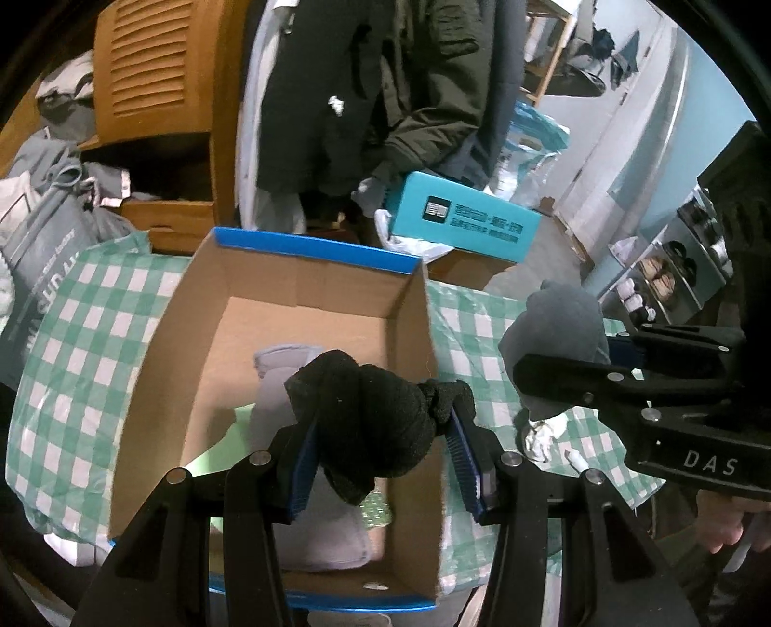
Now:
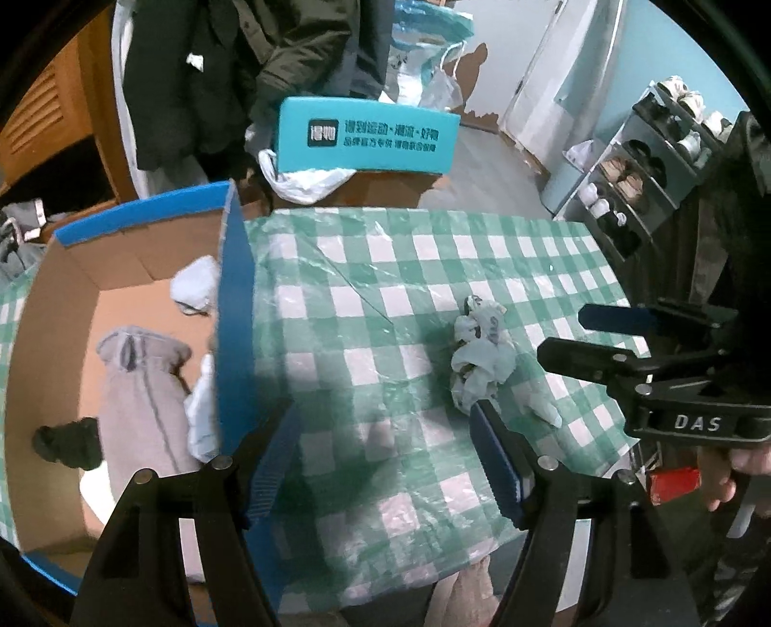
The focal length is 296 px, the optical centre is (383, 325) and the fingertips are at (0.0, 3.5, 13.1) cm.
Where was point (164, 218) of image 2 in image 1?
[345, 263]
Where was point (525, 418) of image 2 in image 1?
[565, 468]
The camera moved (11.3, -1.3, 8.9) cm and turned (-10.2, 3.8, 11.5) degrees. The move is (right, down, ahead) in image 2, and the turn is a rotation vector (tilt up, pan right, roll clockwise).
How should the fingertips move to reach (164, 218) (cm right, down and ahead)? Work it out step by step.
Match in image 1: (345, 263)
Lens distortion: too large to triangulate
Estimated depth ~ 18.7 cm
Right of the camera ~ -18.6 cm
Down from the camera ~ -9.1 cm
Offset = (right, down, depth) - fingertips = (-18.6, -9.1, 18.7) - (0.0, 3.5, 13.1) = (-18.6, -12.6, 5.6) cm
Between the fingers? no
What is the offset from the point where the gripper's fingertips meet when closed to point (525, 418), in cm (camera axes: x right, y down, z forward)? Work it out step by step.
Match in image 1: (565, 468)
Lens distortion: too large to triangulate
Estimated depth ~ 28.3 cm
Right of the camera ~ 15.4 cm
Down from the camera ~ 10.1 cm
Offset = (right, down, depth) - fingertips = (15.4, 10.1, 28.3) - (0.0, 3.5, 13.1) = (15.4, 6.6, 15.2) cm
Between the fingers? no
